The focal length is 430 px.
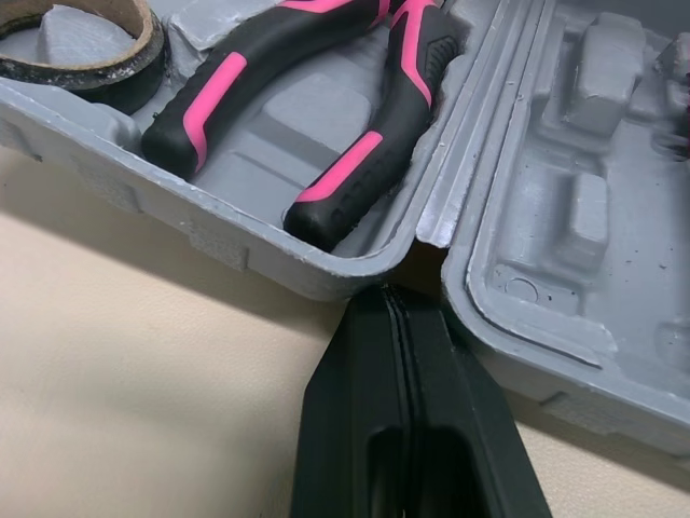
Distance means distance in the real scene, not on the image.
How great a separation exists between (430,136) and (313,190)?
3.3 cm

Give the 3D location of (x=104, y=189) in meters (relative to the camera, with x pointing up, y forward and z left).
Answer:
(0.015, 0.091, 0.054)

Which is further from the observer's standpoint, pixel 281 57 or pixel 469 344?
pixel 281 57

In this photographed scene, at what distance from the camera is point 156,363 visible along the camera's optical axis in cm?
8.7

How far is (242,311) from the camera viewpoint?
95 mm

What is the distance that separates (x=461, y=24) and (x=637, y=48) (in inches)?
2.35

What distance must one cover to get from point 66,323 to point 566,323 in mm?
101

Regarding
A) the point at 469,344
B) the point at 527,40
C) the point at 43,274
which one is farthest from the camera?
the point at 527,40

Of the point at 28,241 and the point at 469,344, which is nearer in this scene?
the point at 469,344

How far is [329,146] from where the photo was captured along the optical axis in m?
0.106

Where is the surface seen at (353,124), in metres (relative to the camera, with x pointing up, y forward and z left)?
(0.036, 0.112, 0.000)

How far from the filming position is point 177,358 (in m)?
0.088

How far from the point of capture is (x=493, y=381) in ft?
0.219

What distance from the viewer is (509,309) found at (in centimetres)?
7.5

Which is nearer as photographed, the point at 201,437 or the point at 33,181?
the point at 201,437

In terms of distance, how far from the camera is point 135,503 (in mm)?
74

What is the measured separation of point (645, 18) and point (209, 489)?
0.213 meters

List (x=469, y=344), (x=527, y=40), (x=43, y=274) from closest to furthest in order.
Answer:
(x=469, y=344) → (x=43, y=274) → (x=527, y=40)

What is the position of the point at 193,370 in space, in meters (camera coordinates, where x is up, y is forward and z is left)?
(-0.023, 0.087, 0.033)

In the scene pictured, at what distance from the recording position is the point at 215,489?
0.077 m

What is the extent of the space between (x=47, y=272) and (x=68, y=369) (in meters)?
0.025

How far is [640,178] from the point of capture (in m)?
0.125

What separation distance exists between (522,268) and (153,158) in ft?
0.286
